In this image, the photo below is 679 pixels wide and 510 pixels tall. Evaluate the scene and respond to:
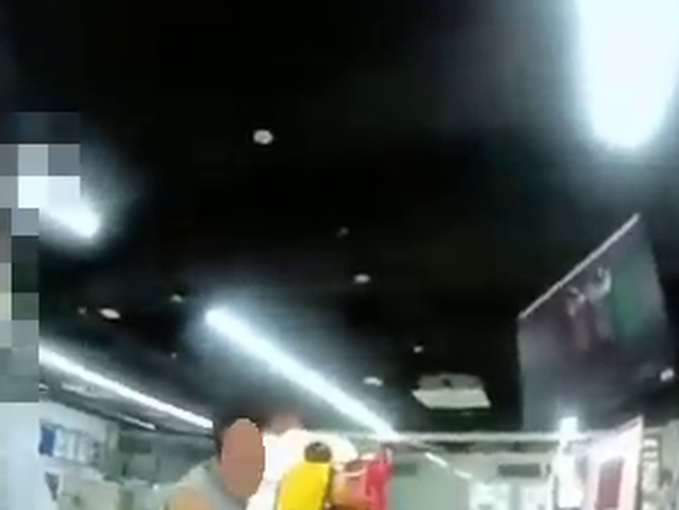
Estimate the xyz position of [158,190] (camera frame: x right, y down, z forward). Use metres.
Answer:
(-1.110, -0.418, 2.829)

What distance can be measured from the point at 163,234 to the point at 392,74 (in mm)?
1945

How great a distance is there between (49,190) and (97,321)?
193.8 centimetres

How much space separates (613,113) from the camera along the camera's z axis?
1.625 m

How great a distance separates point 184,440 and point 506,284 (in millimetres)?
4729

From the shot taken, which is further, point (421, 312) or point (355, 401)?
point (355, 401)

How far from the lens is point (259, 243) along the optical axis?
3.192 m

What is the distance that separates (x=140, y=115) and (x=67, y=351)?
11.979 ft

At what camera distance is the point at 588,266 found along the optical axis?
3.344 ft

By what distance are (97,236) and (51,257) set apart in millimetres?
715

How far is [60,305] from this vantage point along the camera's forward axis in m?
4.208

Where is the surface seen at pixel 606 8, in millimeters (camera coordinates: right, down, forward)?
(864, -879, 1302)

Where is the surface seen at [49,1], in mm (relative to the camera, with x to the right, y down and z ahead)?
(-1340, -1224, 1718)

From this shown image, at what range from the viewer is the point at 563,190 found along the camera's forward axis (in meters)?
2.433

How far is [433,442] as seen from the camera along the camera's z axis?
5.459 m

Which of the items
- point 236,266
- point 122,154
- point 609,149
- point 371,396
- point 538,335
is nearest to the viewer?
point 538,335

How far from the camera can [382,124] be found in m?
2.310

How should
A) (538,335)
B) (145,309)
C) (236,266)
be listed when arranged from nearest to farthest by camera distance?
1. (538,335)
2. (236,266)
3. (145,309)

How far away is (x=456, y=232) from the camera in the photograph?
286.2 cm

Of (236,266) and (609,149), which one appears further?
(236,266)

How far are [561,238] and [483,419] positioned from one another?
11.197 ft

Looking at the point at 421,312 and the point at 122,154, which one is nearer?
the point at 122,154

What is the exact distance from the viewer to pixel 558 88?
6.358 feet
